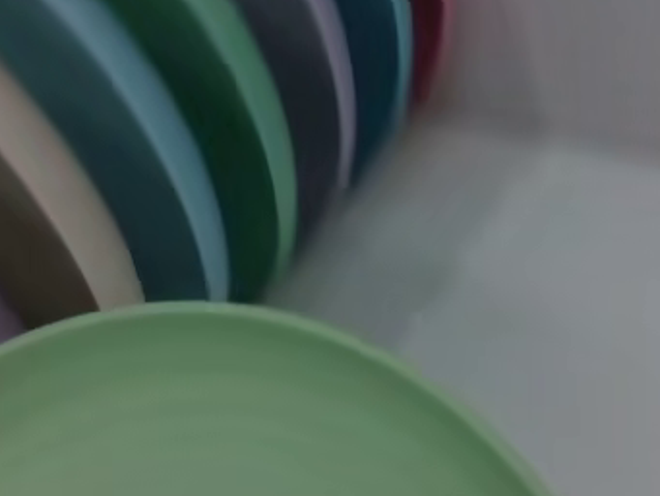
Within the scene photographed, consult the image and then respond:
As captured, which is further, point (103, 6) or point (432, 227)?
point (432, 227)

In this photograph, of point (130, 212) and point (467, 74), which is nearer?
point (130, 212)

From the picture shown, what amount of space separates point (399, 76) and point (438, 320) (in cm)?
8.7

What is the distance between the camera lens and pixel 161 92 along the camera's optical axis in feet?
0.991

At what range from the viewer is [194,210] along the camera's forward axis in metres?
0.307

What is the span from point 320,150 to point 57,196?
0.335 feet

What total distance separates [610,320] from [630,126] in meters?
0.077

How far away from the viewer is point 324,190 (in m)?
0.376

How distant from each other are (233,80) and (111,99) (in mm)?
33

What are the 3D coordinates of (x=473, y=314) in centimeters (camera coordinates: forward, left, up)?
(40.8, -5.0, -2.3)

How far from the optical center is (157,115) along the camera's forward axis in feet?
0.967

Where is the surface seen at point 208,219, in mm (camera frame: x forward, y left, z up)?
(316, 33, 8)

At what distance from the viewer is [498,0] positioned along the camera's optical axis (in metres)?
0.403

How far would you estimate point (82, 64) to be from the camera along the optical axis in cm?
28.5

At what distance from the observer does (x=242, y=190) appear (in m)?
0.332

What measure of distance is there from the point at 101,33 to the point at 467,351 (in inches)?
6.84

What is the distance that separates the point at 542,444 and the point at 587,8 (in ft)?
0.469

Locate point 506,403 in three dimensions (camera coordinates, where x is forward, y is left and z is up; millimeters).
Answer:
(379, -57, -50)

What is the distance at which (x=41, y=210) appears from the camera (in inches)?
10.94

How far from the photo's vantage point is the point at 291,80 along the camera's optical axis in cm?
34.0
